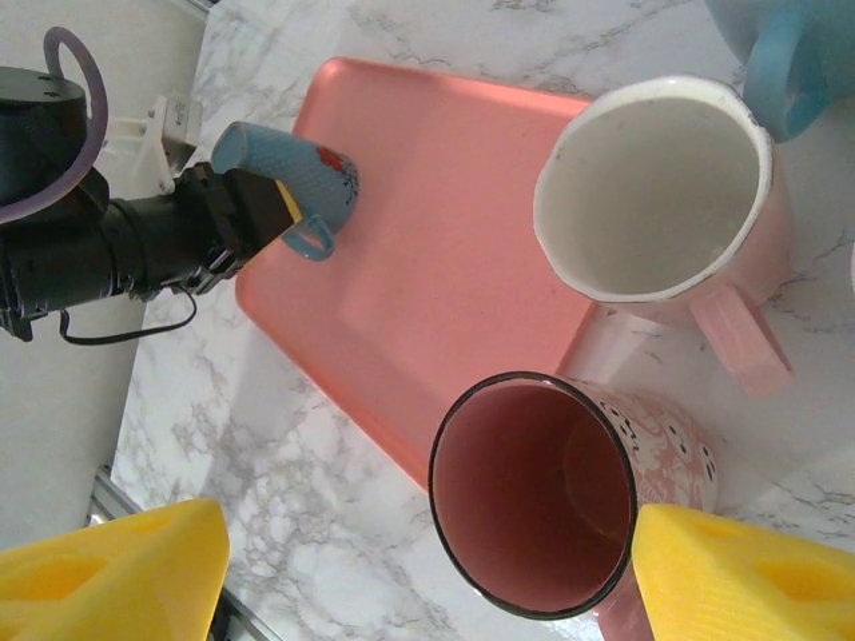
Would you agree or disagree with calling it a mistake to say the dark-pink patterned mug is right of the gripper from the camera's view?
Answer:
disagree
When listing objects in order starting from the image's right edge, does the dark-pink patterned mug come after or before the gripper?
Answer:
before
